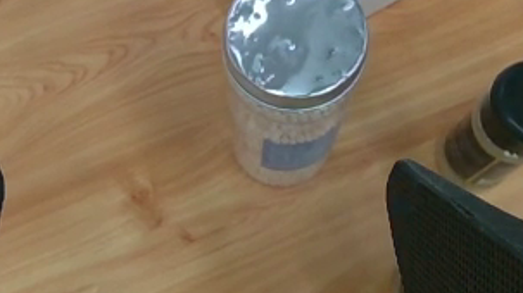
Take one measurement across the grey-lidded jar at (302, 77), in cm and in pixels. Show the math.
Actual size ≈ 5.0 cm
Endpoints: (230, 77), (358, 77)
Apparent size = 358 - 230 = 128 px
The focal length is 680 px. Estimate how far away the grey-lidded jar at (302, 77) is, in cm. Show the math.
Distance from the camera = focal length * actual size / apparent size = 680 * 5.0 / 128 = 26.6 cm
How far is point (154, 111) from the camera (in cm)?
41.6
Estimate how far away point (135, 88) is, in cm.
42.2
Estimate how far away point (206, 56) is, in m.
0.426
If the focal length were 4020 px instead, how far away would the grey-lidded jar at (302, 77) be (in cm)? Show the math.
Distance from the camera = focal length * actual size / apparent size = 4020 * 5.0 / 128 = 157.0 cm
